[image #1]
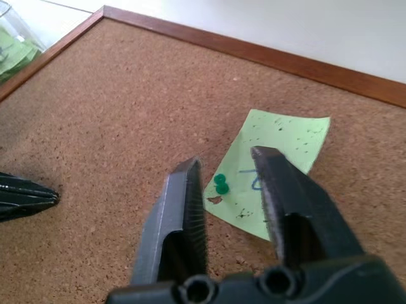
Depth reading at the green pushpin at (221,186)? Roughly 14.9 cm.
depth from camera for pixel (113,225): Roughly 15.2 cm.
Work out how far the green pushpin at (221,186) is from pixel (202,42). Roughly 14.5 cm.
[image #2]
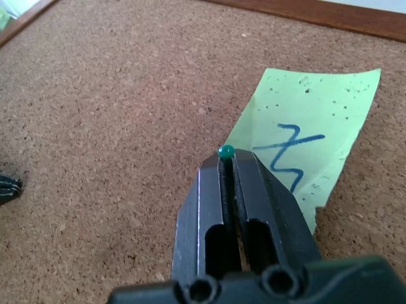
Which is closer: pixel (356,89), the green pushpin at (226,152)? The green pushpin at (226,152).
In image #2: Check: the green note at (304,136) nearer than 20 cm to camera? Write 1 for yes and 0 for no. 1
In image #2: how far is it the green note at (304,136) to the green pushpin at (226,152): Roughly 4.3 cm.
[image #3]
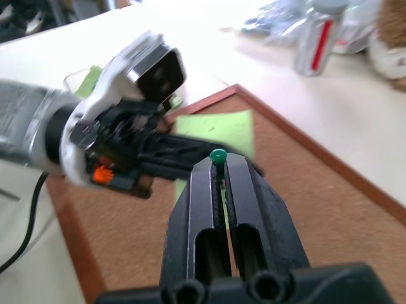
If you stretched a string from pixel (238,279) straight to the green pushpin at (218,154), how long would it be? Roughly 5.1 cm.
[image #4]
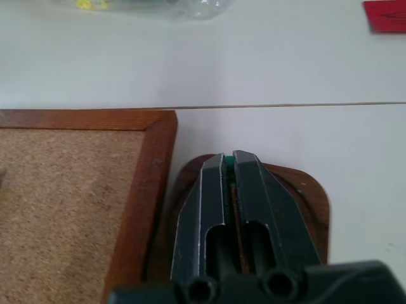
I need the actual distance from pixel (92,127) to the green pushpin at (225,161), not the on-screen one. Roughly 12.3 cm.
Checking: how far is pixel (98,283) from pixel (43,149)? Roughly 9.9 cm.
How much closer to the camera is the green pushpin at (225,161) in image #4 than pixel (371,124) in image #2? 2.3 cm.
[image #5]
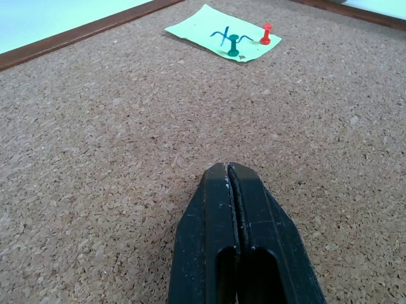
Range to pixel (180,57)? Roughly 17.4 cm.
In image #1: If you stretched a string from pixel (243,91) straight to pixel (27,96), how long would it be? Roughly 20.2 cm.
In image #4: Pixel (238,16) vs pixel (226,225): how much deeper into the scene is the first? Roughly 19.0 cm.
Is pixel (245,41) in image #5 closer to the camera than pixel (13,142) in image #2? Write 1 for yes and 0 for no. 0
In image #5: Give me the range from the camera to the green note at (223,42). Roughly 18.7 cm.
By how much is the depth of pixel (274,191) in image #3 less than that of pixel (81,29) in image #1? 20.7 cm.
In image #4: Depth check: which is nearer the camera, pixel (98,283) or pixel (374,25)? Pixel (98,283).
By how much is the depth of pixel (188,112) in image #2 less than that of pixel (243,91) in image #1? 5.6 cm.
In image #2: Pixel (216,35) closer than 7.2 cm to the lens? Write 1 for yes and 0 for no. 0
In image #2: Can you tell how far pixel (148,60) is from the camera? Roughly 16.3 cm.
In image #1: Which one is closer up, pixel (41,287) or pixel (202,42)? Pixel (41,287).
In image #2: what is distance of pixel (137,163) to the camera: Roughly 12.7 cm.
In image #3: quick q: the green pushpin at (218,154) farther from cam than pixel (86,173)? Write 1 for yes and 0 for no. 0
